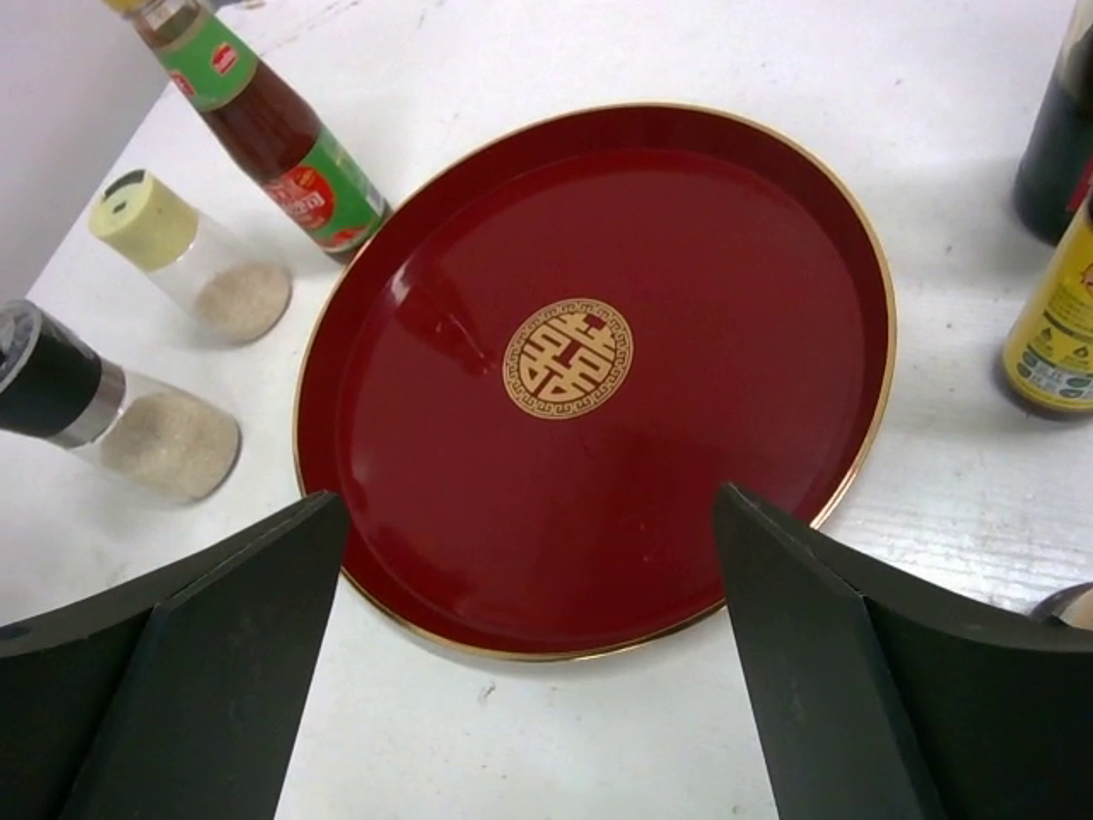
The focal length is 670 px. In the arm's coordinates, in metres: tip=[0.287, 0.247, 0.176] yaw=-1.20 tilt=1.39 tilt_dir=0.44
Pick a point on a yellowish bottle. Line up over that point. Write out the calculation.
Yellowish bottle: at (1049, 342)
Where the gripper would land: (660, 622)
Gap right in the image ~ 0.146 m
Gap up in the image ~ 0.073 m
Image right, in the arm's axes = (cos(yaw), sin(yaw)) = (cos(-1.20), sin(-1.20)) = (0.362, -0.932)
Image up, in the arm's axes = (-sin(yaw), cos(yaw)) = (0.932, 0.362)
Move = gap right * image right + gap up * image up = 0.146 * (0.362, -0.932) + 0.073 * (0.932, 0.362) = (0.121, -0.110) m
Goal = tip + move = (0.287, 0.247) + (0.121, -0.110) = (0.408, 0.137) m
Distance to move = sqrt(0.121**2 + (-0.110)**2) = 0.164 m
Already lined up (within 0.02 m)? 0.164 >= 0.02, so no
